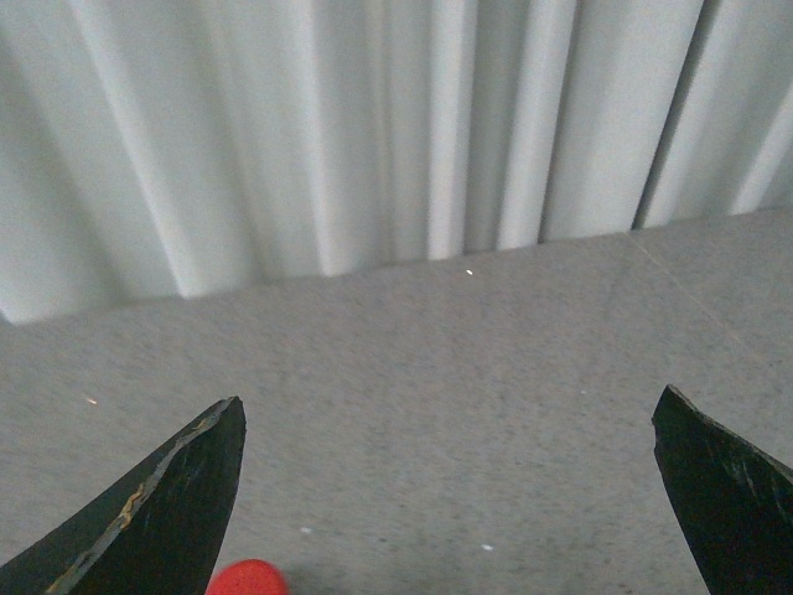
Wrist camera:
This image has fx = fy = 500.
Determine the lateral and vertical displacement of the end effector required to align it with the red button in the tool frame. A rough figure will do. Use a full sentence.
The sideways and vertical offset from the gripper's axis to the red button is 3 in to the left and 6 in down.
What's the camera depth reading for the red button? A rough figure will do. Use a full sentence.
Relative to the camera, the red button sits at a depth of 9 in.
